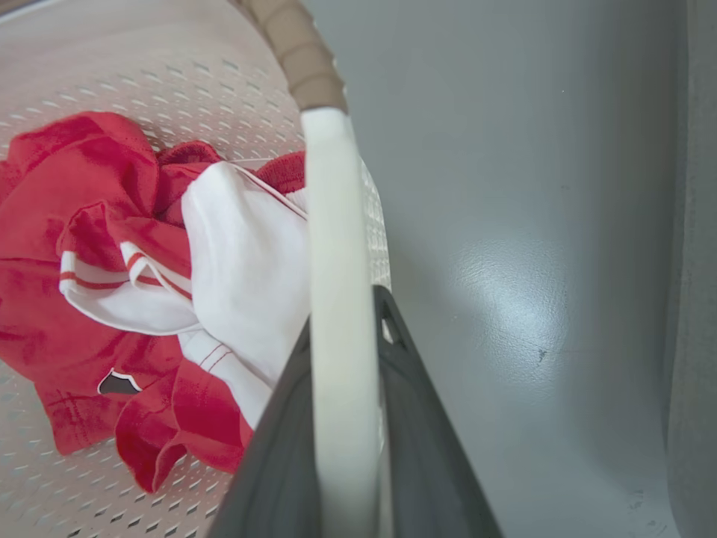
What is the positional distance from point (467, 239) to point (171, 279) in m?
0.155

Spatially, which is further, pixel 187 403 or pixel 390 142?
pixel 390 142

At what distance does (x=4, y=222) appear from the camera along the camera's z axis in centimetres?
15.8

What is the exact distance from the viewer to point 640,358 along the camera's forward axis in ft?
0.618

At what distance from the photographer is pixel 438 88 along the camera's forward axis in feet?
0.705

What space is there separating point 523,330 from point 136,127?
0.730 ft

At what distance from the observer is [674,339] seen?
0.606ft

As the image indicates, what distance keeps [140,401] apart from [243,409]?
7.3 cm

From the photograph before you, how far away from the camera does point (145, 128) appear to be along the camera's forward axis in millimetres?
172

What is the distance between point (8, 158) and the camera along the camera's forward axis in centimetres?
16.2

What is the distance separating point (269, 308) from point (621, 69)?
8.44 inches

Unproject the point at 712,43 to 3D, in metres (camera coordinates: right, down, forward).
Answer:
(0.174, -0.111, 0.177)

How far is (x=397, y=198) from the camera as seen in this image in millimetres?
220

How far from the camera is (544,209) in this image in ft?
0.655

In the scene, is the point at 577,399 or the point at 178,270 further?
the point at 577,399

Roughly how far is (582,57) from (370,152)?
0.403ft

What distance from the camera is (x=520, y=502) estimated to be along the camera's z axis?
203 millimetres

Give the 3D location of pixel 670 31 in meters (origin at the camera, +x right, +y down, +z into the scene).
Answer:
(0.158, -0.121, 0.184)

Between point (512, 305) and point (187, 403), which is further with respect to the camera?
point (512, 305)

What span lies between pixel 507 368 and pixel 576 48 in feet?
0.579

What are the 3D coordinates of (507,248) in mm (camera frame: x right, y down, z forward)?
(81, -11, 204)
